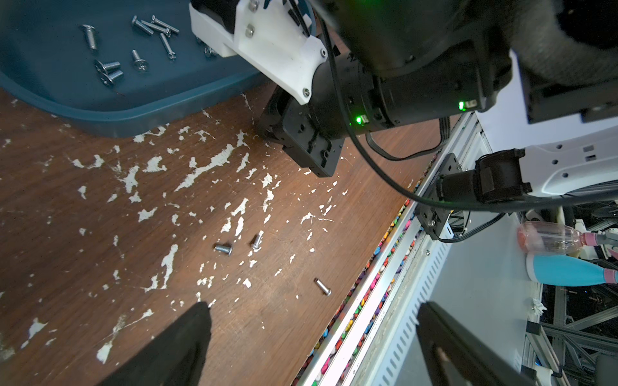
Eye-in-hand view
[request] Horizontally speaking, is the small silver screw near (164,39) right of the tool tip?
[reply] no
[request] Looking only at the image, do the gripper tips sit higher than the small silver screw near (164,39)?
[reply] No.
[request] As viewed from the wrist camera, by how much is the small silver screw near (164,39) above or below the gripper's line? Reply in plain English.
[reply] 11.5 centimeters up relative to the gripper axis.
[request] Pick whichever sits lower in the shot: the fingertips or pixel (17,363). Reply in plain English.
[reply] In the shot, pixel (17,363) appears lower than the fingertips.
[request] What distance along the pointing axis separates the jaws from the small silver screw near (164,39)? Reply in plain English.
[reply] Around 18.2 centimeters forward.
